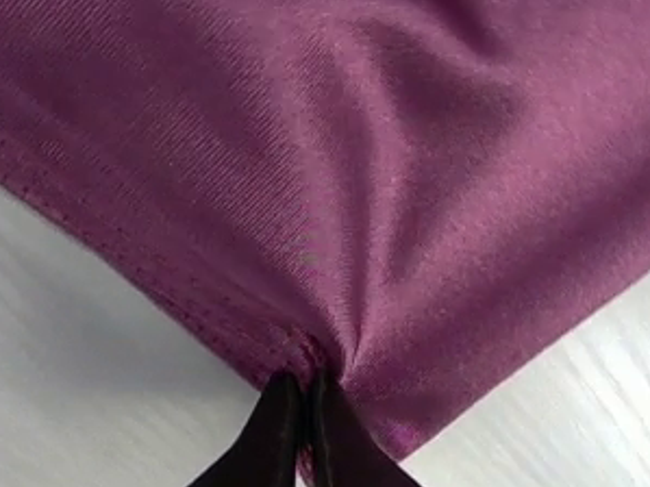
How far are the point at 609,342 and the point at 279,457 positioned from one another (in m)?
0.09

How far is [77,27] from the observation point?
121 millimetres

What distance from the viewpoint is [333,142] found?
0.440ft

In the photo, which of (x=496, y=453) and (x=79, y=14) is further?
(x=496, y=453)

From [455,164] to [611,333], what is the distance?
0.167ft

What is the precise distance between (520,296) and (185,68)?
71 millimetres

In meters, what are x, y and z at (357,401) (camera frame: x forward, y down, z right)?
(0.154, 0.029, 0.006)

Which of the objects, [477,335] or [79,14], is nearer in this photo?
[79,14]

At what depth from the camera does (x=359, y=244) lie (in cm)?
14.2

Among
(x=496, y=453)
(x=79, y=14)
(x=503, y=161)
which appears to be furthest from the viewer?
(x=496, y=453)

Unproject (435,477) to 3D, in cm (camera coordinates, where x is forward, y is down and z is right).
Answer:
(16.8, 4.7, 2.2)

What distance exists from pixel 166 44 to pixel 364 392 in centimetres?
6.9

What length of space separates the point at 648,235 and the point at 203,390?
0.08 meters

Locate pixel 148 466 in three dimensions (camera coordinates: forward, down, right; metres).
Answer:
(0.152, 0.040, -0.032)

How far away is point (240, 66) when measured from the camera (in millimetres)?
126

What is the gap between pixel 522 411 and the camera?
16.6cm

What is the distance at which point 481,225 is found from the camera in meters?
0.15

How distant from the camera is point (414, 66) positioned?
5.23 inches

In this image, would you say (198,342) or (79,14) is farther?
(198,342)

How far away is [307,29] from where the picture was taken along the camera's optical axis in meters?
0.13

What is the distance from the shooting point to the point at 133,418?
0.15m

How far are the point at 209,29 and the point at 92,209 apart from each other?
3.3cm

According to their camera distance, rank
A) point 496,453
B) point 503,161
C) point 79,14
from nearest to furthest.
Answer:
point 79,14
point 503,161
point 496,453
